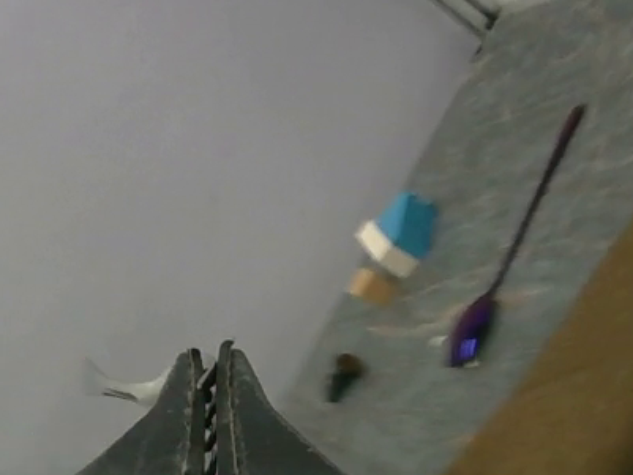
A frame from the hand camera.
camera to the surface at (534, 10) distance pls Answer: 671 millimeters
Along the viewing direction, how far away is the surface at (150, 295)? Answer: 699 millimeters
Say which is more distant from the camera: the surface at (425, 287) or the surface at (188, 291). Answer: the surface at (188, 291)
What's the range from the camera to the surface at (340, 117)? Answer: 754 millimeters
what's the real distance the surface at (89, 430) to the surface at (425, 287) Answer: 385 millimeters
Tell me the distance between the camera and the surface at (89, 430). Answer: 689 millimeters
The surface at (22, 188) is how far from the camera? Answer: 643 millimeters
